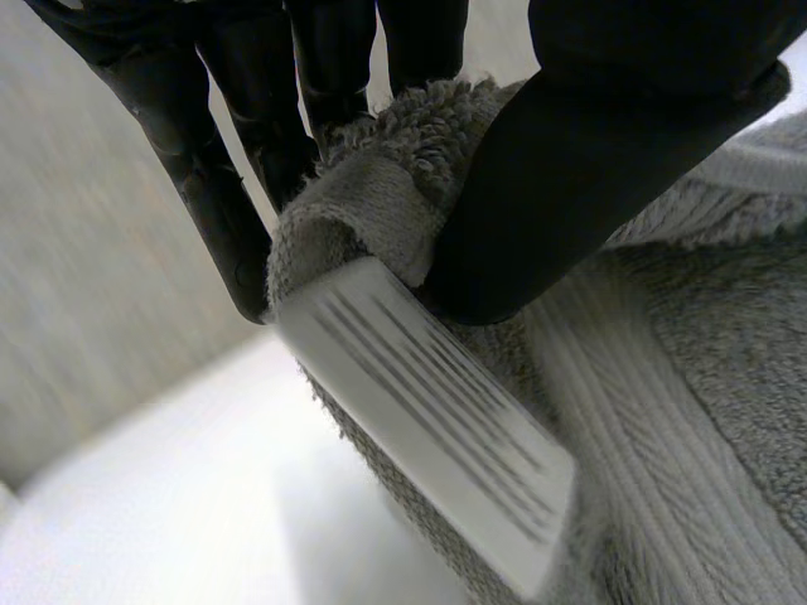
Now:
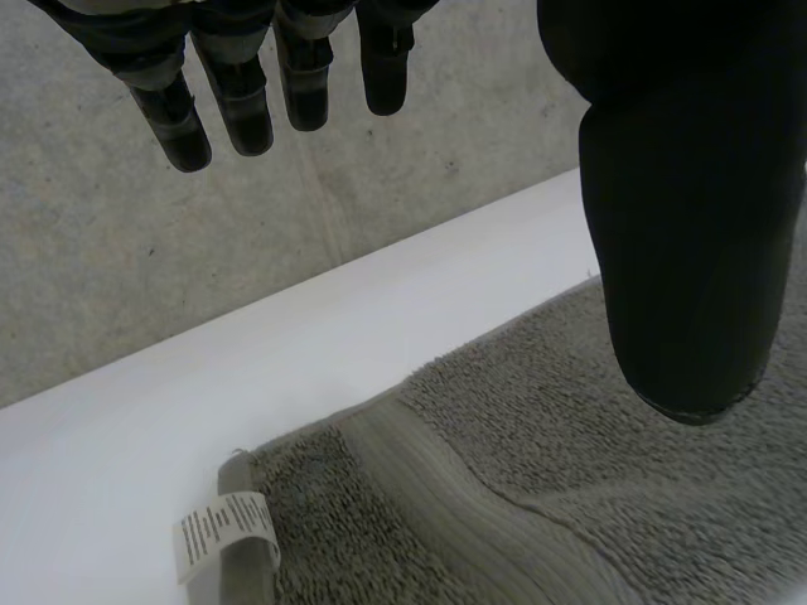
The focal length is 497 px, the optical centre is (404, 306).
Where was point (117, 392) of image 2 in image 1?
[249, 383]
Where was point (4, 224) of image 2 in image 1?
[127, 240]
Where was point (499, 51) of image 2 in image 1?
out of view
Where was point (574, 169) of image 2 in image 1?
hidden
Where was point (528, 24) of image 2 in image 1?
out of view
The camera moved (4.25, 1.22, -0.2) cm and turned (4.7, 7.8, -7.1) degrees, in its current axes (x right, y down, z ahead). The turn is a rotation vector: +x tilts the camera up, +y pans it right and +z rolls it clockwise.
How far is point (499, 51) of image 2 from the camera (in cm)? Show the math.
In image 1: out of view, so can't triangulate
Depth ≈ 73.0 cm
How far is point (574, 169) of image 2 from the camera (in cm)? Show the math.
In image 1: hidden, so can't triangulate
Depth ≈ 83.7 cm
